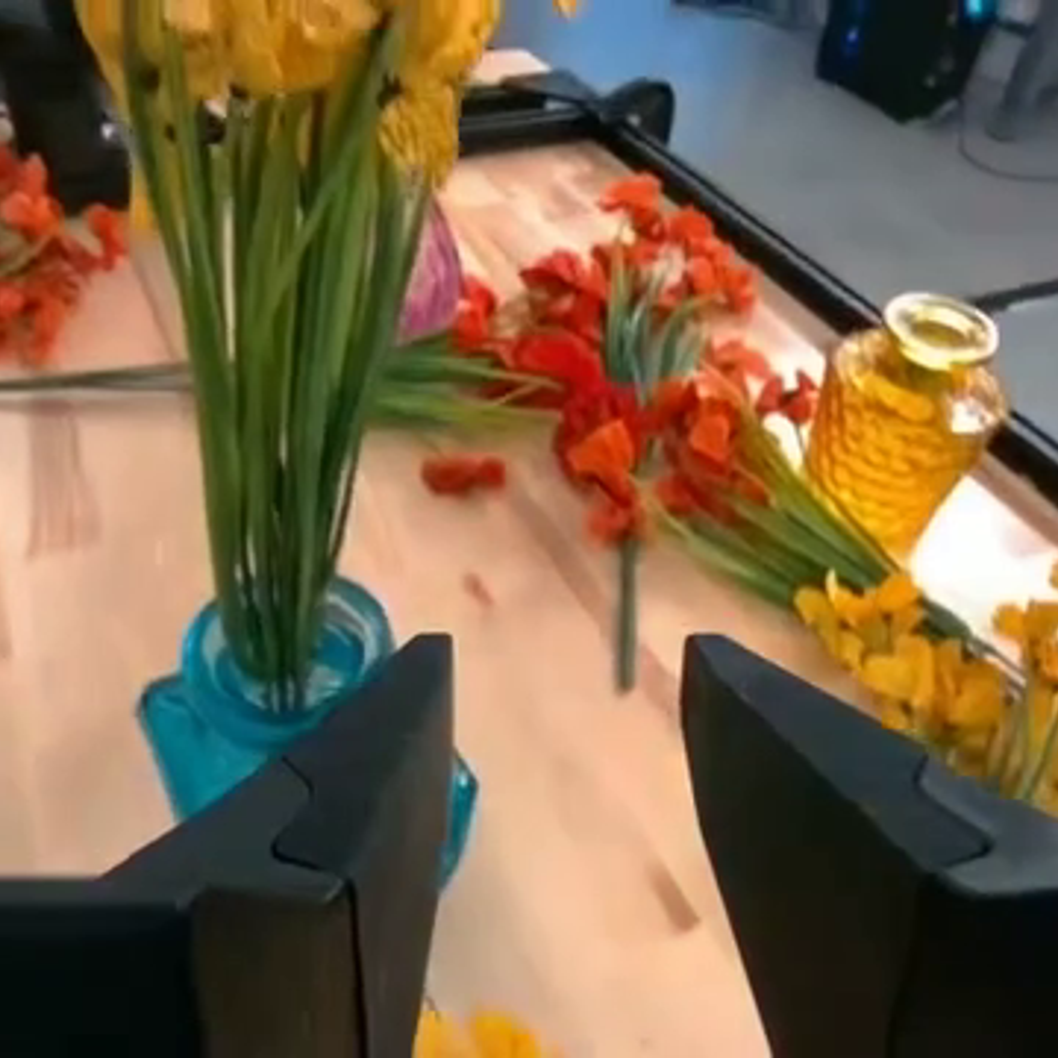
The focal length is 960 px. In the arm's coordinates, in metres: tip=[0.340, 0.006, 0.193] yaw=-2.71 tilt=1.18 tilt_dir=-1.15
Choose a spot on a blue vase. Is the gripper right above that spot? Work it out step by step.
Blue vase: pixel (216, 730)
Spot straight below the gripper: below the picture
Offset right in the picture ≈ -0.071 m
Offset up in the picture ≈ 0.055 m
Picture right, in the arm's axes = (cos(yaw), sin(yaw)) = (cos(-2.71), sin(-2.71)) = (-0.908, -0.418)
Picture up, in the arm's axes = (-sin(yaw), cos(yaw)) = (0.418, -0.908)
Move = offset right × picture right + offset up × picture up = -0.071 × (-0.908, -0.418) + 0.055 × (0.418, -0.908) = (0.087, -0.020) m
Target = tip + move = (0.340, 0.006) + (0.087, -0.020) = (0.427, -0.014) m
Length of the move = √(0.087² + (-0.020)²) = 0.089 m
Lined up (within 0.02 m)? 0.089 ≥ 0.02, so no
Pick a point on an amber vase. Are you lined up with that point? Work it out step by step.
Amber vase: pixel (912, 407)
Spot straight below the gripper: below the picture
Offset right in the picture ≈ 0.154 m
Offset up in the picture ≈ 0.234 m
Picture right, in the arm's axes = (cos(yaw), sin(yaw)) = (cos(-2.71), sin(-2.71)) = (-0.908, -0.418)
Picture up, in the arm's axes = (-sin(yaw), cos(yaw)) = (0.418, -0.908)
Move = offset right × picture right + offset up × picture up = 0.154 × (-0.908, -0.418) + 0.234 × (0.418, -0.908) = (-0.042, -0.277) m
Target = tip + move = (0.340, 0.006) + (-0.042, -0.277) = (0.298, -0.271) m
Length of the move = √((-0.042)² + (-0.277)²) = 0.280 m
Lined up (within 0.02 m)? 0.280 ≥ 0.02, so no
